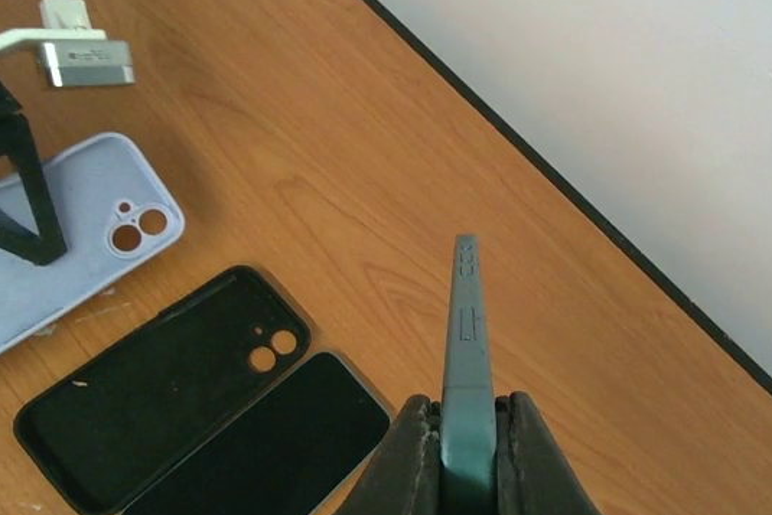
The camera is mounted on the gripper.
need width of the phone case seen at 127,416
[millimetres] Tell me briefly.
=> Best guess: 78 millimeters.
